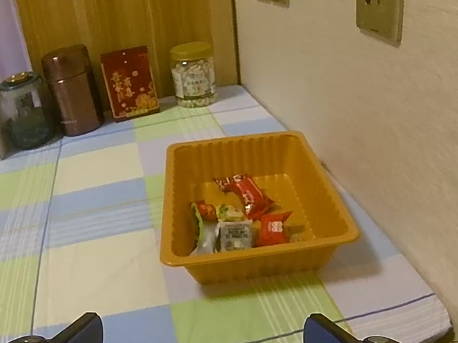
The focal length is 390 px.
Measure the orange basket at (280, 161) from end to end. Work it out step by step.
Real size ~ 21.9 cm
Endpoints: (163, 217), (339, 195)
Size in pixels = sqrt((339 - 163)**2 + (217 - 195)**2) = 177 px
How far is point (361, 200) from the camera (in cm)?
54.3
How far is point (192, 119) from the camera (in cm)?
84.3
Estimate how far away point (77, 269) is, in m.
0.51
